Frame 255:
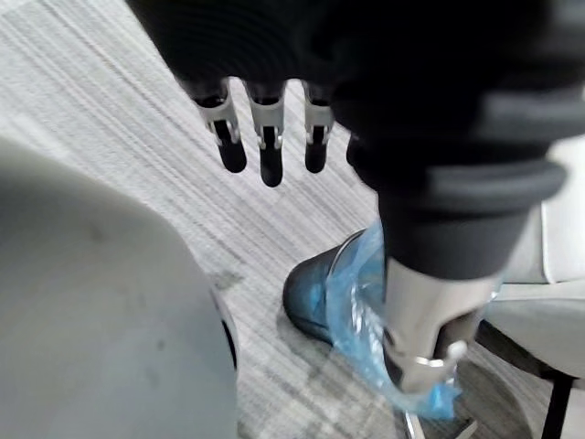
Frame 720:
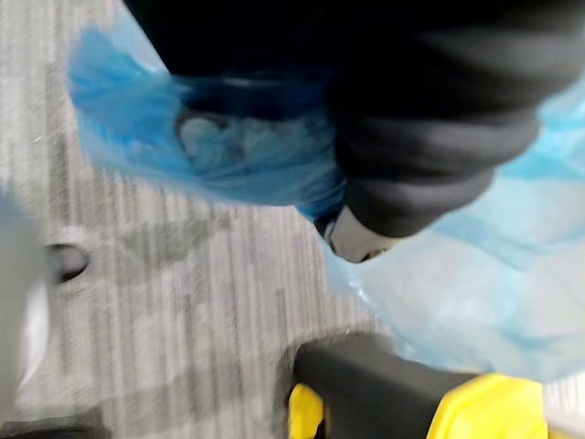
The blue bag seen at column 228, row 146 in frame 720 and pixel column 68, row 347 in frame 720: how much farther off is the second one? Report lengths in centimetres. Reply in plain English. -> Relative to the camera, pixel column 68, row 347 in frame 720 is deeper than the blue bag seen at column 228, row 146 in frame 720 by 38.3 cm.
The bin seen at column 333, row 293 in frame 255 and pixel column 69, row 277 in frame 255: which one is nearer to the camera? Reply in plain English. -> Between the bin seen at column 333, row 293 in frame 255 and pixel column 69, row 277 in frame 255, the one closer to the camera is pixel column 69, row 277 in frame 255.
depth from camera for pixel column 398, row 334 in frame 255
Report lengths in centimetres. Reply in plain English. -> Looking through the camera, pixel column 398, row 334 in frame 255 is about 7.6 cm away.
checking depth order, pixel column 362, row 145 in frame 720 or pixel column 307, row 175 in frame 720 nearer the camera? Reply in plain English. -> Looking at pixel column 362, row 145 in frame 720 and pixel column 307, row 175 in frame 720, the camera sits closer to pixel column 362, row 145 in frame 720.
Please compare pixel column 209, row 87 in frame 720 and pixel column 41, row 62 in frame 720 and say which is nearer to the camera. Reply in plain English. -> Between pixel column 209, row 87 in frame 720 and pixel column 41, row 62 in frame 720, the one that comes first in depth is pixel column 209, row 87 in frame 720.
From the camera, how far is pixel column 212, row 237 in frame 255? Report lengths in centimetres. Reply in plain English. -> The camera sees pixel column 212, row 237 in frame 255 at a depth of 54.2 cm.
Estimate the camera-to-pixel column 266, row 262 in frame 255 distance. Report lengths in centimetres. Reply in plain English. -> In camera coordinates, pixel column 266, row 262 in frame 255 has a depth of 57.6 cm.
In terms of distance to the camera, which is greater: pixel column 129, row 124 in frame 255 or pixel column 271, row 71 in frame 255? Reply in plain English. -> Of pixel column 129, row 124 in frame 255 and pixel column 271, row 71 in frame 255, the one sitting further away is pixel column 129, row 124 in frame 255.
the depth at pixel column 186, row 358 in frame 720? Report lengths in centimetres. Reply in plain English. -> From the lens, pixel column 186, row 358 in frame 720 is about 56.9 cm away.
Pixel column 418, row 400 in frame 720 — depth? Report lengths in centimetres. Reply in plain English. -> The depth of pixel column 418, row 400 in frame 720 is 37.3 cm.
